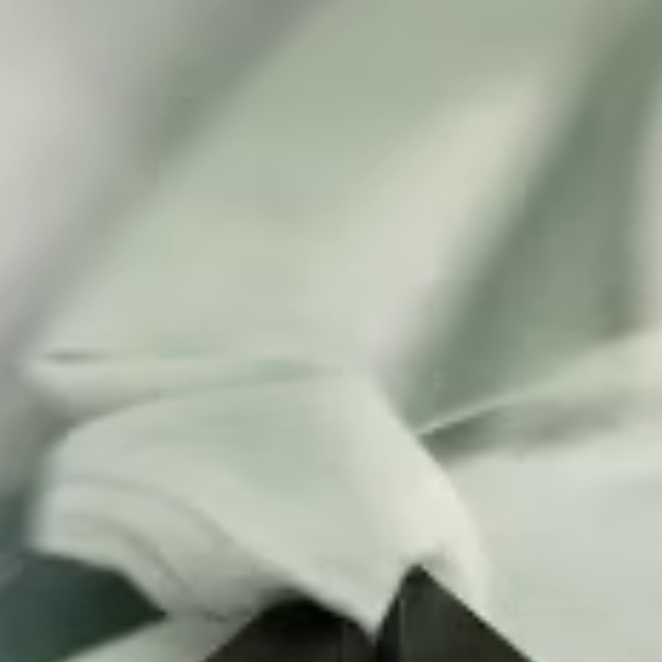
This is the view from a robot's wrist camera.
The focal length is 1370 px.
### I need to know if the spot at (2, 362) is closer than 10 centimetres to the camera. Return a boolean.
false

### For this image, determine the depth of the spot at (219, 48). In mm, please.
Estimated at 254 millimetres.

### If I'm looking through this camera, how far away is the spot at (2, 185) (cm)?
24 centimetres.

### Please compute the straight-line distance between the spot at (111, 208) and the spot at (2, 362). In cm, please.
Roughly 3 centimetres in a straight line.

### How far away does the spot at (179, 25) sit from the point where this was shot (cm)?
25 centimetres.

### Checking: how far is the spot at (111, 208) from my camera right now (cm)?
25 centimetres or so.

